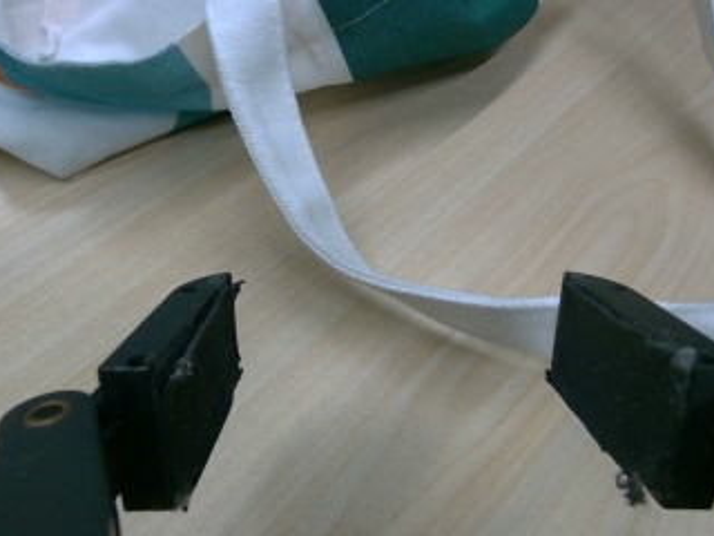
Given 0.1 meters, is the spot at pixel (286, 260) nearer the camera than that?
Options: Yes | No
No
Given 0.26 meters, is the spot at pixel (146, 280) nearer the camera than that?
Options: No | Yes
Yes
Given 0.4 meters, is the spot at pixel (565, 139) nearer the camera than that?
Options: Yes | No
Yes
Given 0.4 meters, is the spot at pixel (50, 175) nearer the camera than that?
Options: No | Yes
Yes
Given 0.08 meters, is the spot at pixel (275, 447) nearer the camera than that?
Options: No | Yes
No
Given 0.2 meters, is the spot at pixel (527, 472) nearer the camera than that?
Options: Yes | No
Yes
